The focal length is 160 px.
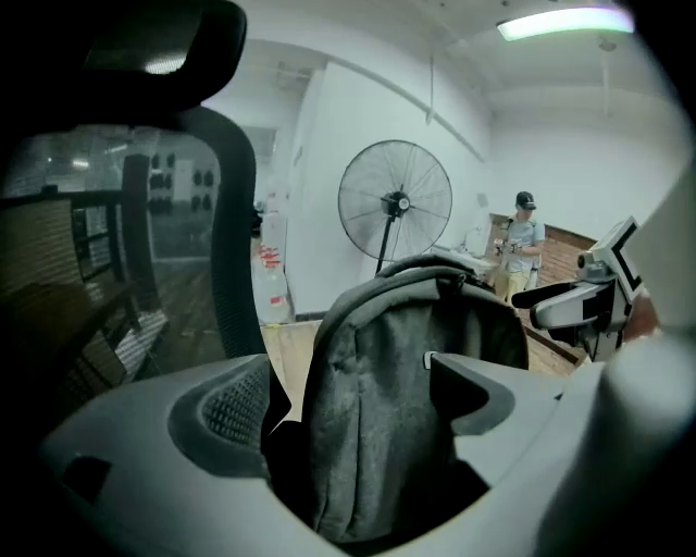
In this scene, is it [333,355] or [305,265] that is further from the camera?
[305,265]

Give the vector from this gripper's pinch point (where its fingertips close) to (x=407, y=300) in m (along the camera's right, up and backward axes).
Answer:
(0.055, 0.026, -0.065)

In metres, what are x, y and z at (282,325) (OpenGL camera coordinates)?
(-0.592, -0.429, -1.333)

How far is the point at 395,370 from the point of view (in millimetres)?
171

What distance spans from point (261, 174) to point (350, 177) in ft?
18.57

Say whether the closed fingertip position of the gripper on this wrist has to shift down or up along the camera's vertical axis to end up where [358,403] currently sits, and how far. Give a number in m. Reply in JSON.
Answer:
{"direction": "down", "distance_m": 0.077}

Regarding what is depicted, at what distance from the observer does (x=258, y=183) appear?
4.81 metres

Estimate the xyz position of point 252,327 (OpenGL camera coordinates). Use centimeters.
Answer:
(-12.8, -6.8, -19.1)

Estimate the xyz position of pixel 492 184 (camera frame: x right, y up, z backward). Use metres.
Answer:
(2.104, 1.372, -1.801)

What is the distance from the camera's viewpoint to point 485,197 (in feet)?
6.17

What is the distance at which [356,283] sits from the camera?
4.960 ft

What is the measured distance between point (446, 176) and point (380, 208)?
0.48 meters

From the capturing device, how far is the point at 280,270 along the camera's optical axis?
4.211 feet

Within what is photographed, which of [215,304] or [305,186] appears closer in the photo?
[215,304]

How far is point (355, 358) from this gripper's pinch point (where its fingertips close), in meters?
0.05

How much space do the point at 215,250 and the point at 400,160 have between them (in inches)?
43.09

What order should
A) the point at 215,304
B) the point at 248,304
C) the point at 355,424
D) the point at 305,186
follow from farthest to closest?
1. the point at 305,186
2. the point at 248,304
3. the point at 215,304
4. the point at 355,424

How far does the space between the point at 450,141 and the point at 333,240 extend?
1755 millimetres

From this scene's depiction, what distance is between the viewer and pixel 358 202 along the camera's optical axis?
0.98 m

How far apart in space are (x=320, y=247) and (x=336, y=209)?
12.27 inches

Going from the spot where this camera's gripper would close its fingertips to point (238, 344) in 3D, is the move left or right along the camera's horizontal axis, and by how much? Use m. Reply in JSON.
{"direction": "left", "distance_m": 0.146}

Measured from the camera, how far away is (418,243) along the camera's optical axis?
3.579ft

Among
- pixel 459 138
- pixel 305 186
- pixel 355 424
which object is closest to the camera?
pixel 355 424

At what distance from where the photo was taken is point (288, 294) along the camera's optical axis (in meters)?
1.47

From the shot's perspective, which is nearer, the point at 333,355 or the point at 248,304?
the point at 333,355

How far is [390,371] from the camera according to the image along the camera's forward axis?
6.65 inches

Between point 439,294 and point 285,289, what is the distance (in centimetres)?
133.8
